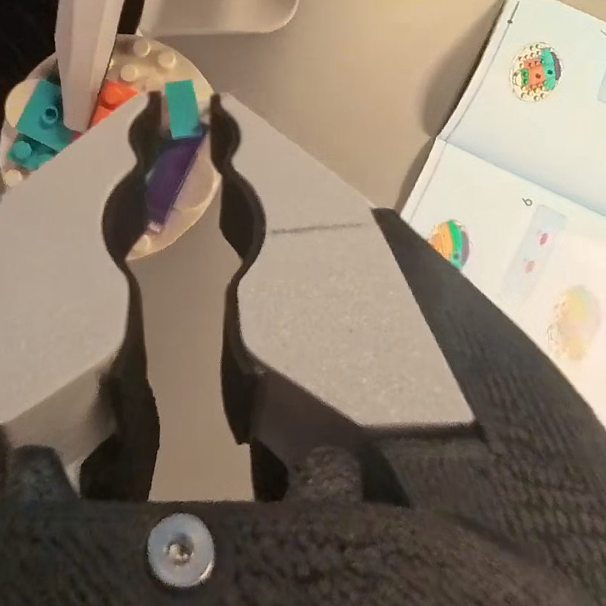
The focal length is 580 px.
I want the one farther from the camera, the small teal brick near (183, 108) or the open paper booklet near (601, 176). the open paper booklet
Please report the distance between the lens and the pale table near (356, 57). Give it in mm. roughly 364 millimetres
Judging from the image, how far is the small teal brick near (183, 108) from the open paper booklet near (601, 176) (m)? roughly 0.31 metres
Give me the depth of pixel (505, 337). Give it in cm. roughly 8 centimetres
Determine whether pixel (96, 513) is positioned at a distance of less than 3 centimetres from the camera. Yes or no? no
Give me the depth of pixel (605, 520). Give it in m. roughly 0.07 metres
